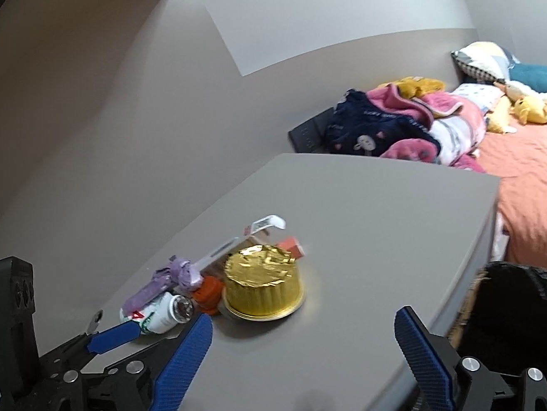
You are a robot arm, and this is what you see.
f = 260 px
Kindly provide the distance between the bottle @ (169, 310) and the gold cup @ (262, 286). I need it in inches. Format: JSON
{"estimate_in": 5.3}
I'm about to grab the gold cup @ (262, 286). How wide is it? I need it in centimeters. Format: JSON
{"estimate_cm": 6.9}
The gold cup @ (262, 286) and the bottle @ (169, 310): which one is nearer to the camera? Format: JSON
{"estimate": "gold cup"}
